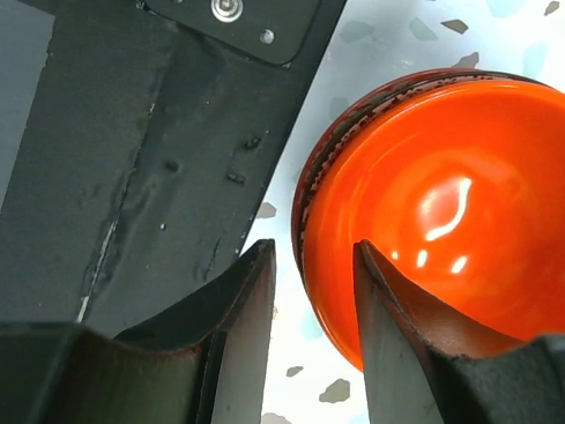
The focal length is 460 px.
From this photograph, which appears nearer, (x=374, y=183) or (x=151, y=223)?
(x=374, y=183)

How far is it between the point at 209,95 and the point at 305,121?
0.046 m

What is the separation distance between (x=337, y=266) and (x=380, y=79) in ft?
0.333

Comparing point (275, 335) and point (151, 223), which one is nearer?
point (151, 223)

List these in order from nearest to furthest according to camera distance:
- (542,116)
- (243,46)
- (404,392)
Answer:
(404,392), (542,116), (243,46)

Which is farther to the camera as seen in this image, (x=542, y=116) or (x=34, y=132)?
(x=34, y=132)

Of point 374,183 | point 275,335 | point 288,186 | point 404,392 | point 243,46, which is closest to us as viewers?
point 404,392

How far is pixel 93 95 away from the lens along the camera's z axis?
0.671 ft

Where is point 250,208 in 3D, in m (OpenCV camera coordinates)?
(-0.016, -0.002, 0.226)

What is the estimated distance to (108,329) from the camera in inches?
9.48

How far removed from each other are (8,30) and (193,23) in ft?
0.253

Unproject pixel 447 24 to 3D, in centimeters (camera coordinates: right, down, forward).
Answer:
(7.6, -8.6, 20.1)

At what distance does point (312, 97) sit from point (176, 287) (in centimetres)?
11.6

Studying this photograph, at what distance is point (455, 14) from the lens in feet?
0.654

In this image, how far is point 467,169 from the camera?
6.57 inches

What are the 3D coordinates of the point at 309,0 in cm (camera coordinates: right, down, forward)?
(1.2, -9.2, 19.3)

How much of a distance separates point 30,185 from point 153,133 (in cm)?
6.1

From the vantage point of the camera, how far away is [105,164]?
0.214 metres

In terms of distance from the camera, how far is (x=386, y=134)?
0.453 ft

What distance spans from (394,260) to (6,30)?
0.187 meters

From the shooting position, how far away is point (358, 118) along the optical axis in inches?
5.66

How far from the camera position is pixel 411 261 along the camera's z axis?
0.178 meters

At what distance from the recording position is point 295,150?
217mm
